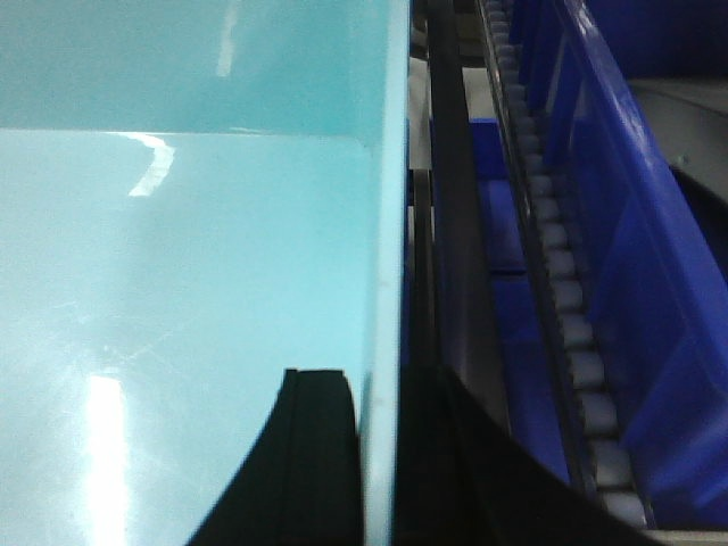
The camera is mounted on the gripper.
point <93, 288> depth from viewpoint:
7.9 inches.
the bin at pixel <182, 250> z-depth:
8.0 inches.
dist the bin at pixel <182, 250> to point <93, 288>:
1.3 inches.
